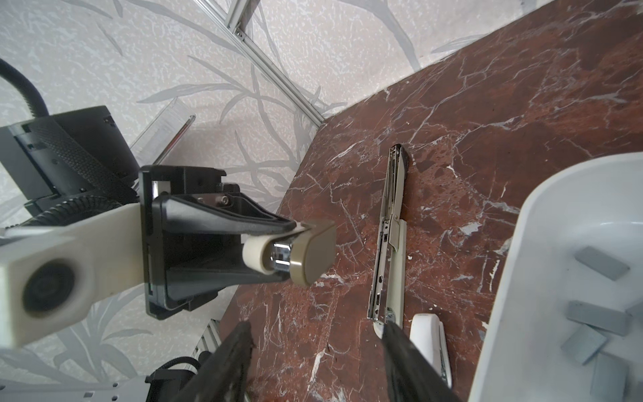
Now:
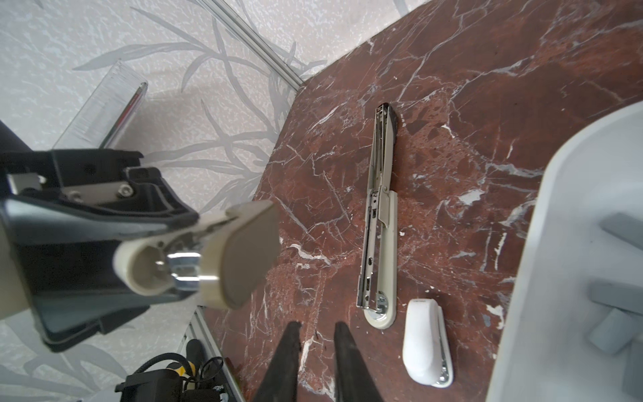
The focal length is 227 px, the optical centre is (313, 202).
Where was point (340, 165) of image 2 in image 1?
[356, 194]
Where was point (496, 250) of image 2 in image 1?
[491, 275]
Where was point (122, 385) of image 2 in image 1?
[151, 377]
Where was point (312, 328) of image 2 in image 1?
[324, 341]
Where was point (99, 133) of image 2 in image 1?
[150, 153]
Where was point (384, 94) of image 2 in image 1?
[398, 136]
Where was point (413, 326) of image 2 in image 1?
[417, 337]
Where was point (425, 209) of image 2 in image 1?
[431, 237]
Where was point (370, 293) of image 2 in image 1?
[379, 308]
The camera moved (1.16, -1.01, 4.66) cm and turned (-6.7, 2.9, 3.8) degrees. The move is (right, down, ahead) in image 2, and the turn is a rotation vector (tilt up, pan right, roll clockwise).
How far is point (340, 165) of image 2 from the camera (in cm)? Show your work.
Same point in image 1: (356, 194)
Lens distortion: small
Corrected for the turn = (356, 194) rotated by (6.7, -2.9, -3.8) degrees = (343, 165)
Parallax in x = 343 − 340 = 3 px, too small to triangulate
Estimated depth ≈ 41.3 cm
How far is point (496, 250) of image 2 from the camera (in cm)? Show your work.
Same point in image 1: (491, 275)
Lens distortion: small
Corrected for the turn = (491, 275) rotated by (6.7, -2.9, -3.8) degrees = (472, 234)
Parallax in x = 472 − 496 = -24 px
Pixels from centre = 472 − 313 = 159 px
Depth = (focal length × move right − pixels from centre × move ahead) / parallax = (227 × 1.16 − 159 × 4.66) / (-24) = (263.32 − 740.94) / (-24) = -477.62 / (-24) = 19.9 cm
